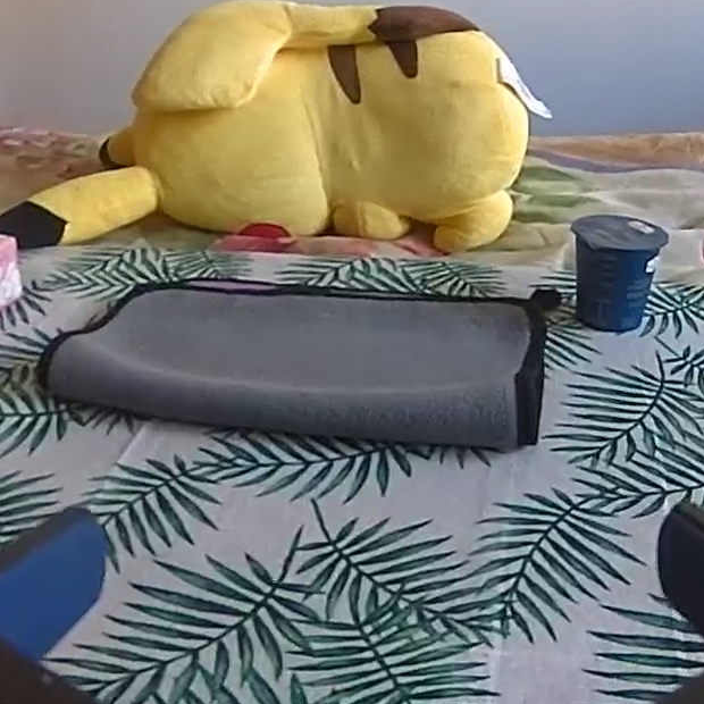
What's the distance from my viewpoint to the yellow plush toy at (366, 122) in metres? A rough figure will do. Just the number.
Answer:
0.76
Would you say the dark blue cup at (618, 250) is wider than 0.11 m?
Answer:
nope
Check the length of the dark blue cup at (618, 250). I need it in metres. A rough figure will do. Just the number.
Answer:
0.08
